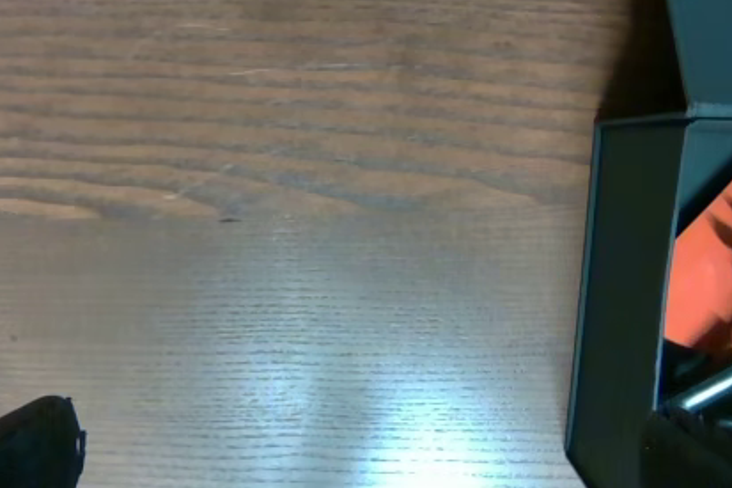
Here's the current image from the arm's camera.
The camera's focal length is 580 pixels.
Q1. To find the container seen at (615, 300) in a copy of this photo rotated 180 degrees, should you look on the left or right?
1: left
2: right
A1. 1

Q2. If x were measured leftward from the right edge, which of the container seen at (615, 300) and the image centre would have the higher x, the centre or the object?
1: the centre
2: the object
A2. 1

